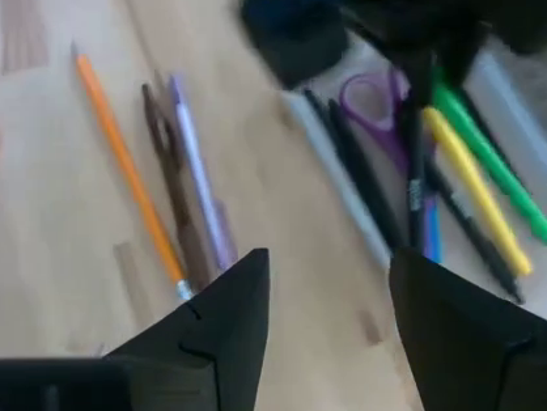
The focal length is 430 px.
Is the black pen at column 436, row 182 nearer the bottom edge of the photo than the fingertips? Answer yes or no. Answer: no
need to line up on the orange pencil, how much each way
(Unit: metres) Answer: left: 0.140 m / up: 0.029 m
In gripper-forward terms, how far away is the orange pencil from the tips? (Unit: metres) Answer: about 0.177 m
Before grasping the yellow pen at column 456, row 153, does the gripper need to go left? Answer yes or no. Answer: no
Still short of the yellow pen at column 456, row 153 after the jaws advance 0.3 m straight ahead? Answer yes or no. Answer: no
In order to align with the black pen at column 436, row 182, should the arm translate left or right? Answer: right
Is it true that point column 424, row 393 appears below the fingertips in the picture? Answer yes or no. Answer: yes
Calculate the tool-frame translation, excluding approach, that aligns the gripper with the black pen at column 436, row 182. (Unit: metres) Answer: right: 0.076 m / down: 0.030 m
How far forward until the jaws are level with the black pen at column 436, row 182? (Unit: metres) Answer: about 0.164 m
